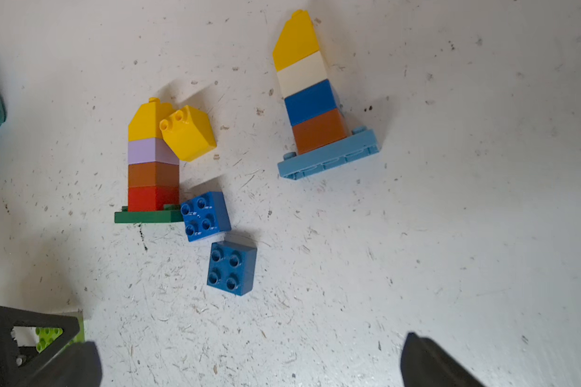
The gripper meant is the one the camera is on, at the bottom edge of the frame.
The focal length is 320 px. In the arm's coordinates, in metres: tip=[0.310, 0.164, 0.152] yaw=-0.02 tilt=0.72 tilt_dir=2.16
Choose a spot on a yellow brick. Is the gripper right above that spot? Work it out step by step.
Yellow brick: at (188, 136)
Where the gripper would land: (338, 280)
Error right in the picture: about -0.114 m
Error up in the picture: about 0.104 m
Picture right, in the arm's axes = (cos(yaw), sin(yaw)) = (cos(-0.02), sin(-0.02)) = (1.000, -0.020)
Picture up, in the arm's axes = (-sin(yaw), cos(yaw)) = (0.020, 1.000)
Move = error right * picture right + error up * picture up = -0.114 * (1.000, -0.020) + 0.104 * (0.020, 1.000) = (-0.112, 0.106) m
Goal = tip + move = (0.310, 0.164) + (-0.112, 0.106) = (0.198, 0.270) m
Distance to move = sqrt((-0.112)^2 + 0.106^2) = 0.154 m
Lined up (within 0.02 m)? 0.154 >= 0.02, so no
